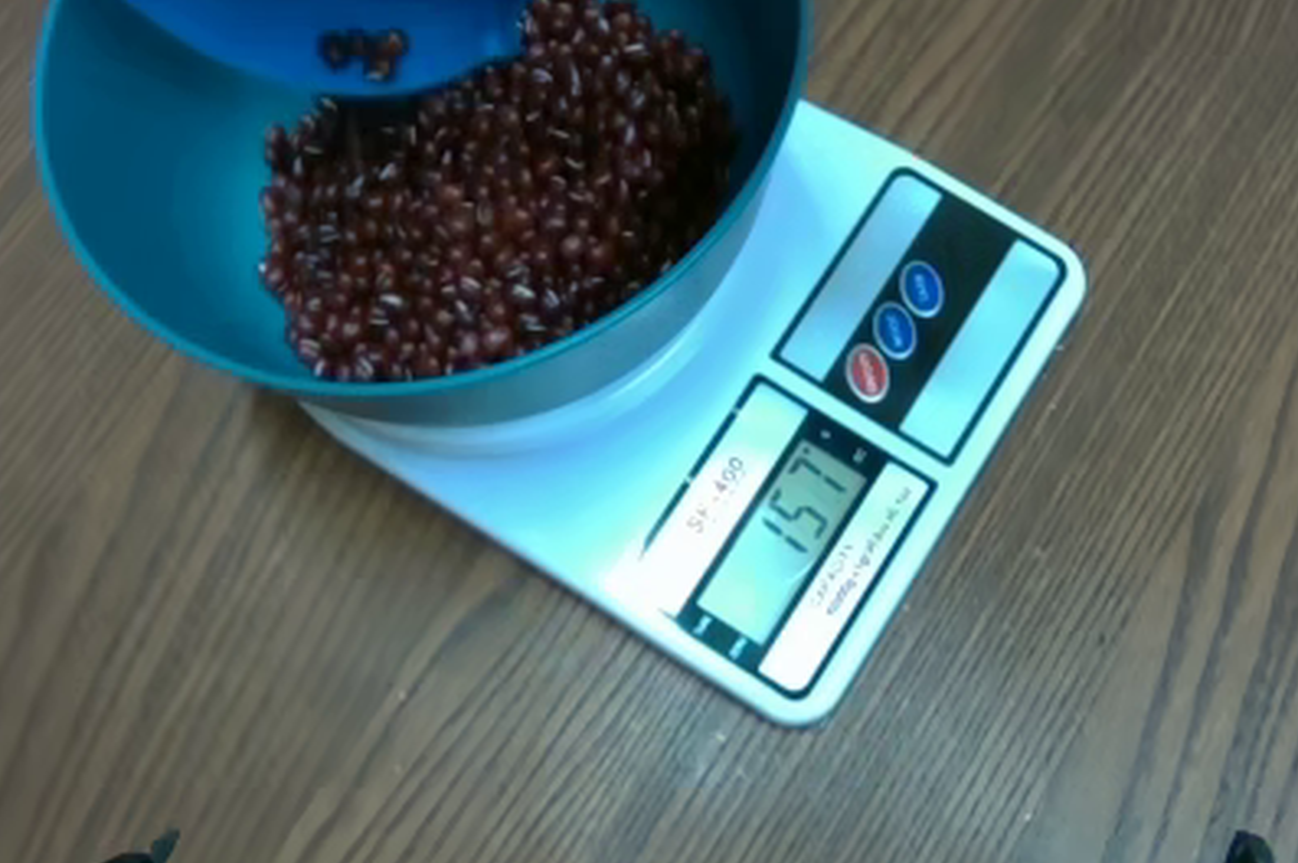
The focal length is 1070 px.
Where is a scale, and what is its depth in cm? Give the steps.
Location: (727, 495)
Opposite edges: (557, 580), (848, 122)
Size in pixels = sqrt((848 - 557)**2 + (580 - 122)**2) = 543 px
True size ~ 15.2 cm
Depth = focal length * true size / size in pixels = 1070 * 15.2 / 543 = 30.0 cm
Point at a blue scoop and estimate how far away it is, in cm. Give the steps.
Location: (256, 4)
Opposite edges: (158, 24), (514, 24)
Size in pixels = 514 - 158 = 356 px
True size ~ 8.6 cm
Depth = focal length * true size / size in pixels = 1070 * 8.6 / 356 = 25.8 cm
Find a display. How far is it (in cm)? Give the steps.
Location: (809, 501)
Opposite edges: (729, 622), (835, 458)
Size in pixels = sqrt((835 - 729)**2 + (622 - 458)**2) = 195 px
True size ~ 5.1 cm
Depth = focal length * true size / size in pixels = 1070 * 5.1 / 195 = 28.0 cm
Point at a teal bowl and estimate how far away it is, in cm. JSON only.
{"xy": [155, 119], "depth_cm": 25.4}
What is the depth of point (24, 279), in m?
0.34
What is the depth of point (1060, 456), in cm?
29.1
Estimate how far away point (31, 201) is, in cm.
34.6
